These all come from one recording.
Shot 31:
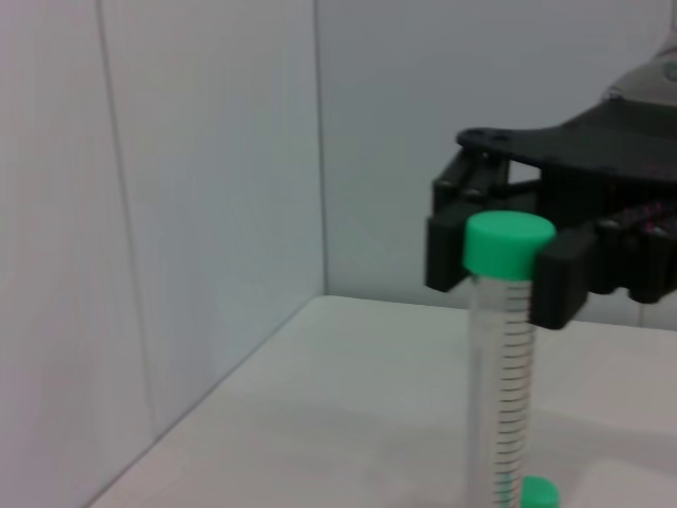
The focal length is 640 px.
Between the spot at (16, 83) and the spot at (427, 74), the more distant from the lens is the spot at (427, 74).
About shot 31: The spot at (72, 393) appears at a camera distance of 44.5 cm.
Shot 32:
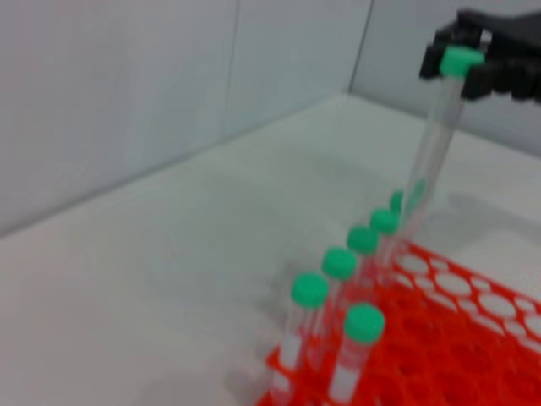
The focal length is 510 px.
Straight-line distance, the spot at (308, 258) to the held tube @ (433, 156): 17.4 cm.
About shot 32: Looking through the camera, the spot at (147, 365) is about 36.9 cm away.
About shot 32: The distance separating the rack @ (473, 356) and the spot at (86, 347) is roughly 27.7 cm.
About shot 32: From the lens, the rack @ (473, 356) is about 37.0 cm away.
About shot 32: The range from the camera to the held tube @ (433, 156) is 38.0 cm.
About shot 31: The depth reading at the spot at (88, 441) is 46.5 cm.
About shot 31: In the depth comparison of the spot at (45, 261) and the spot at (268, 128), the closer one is the spot at (45, 261).
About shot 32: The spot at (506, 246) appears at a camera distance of 59.0 cm.
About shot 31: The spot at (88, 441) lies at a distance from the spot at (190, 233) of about 19.0 cm.
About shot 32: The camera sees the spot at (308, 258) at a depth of 50.6 cm.
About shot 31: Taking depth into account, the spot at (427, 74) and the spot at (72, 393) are 51.4 cm apart.
